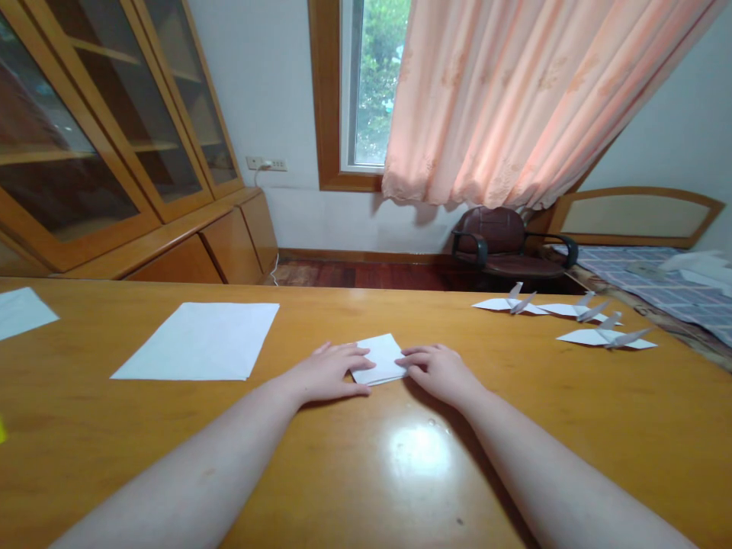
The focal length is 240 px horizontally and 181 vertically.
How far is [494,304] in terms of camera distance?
22.56 inches

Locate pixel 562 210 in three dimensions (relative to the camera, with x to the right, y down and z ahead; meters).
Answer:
(1.343, -0.580, 1.663)

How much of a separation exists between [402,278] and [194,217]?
1.452 metres

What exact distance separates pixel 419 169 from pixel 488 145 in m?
0.406

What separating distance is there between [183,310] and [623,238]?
9.834ft

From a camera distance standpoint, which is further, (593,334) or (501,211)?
(501,211)

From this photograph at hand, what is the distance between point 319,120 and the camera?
1.338 m

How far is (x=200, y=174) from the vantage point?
1.152 m

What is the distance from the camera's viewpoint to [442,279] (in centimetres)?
202.3

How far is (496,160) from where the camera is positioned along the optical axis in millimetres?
1454

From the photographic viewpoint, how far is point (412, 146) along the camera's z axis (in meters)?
1.405

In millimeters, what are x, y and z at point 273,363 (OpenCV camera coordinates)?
(-163, 209, 417)

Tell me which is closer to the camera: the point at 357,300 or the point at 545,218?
the point at 357,300

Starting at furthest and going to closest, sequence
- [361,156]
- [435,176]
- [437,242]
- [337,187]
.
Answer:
[361,156]
[437,242]
[337,187]
[435,176]

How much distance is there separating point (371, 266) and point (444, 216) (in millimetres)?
767

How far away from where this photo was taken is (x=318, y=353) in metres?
0.399

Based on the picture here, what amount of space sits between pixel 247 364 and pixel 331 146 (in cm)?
162.0

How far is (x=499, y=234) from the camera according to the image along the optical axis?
1.710m

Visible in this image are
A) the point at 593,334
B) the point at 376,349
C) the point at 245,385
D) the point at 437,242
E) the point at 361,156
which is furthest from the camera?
the point at 361,156

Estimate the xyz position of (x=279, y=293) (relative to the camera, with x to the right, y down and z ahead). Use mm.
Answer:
(-214, 61, 589)

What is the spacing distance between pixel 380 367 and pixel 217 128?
5.876ft

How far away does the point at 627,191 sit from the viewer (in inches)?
68.08
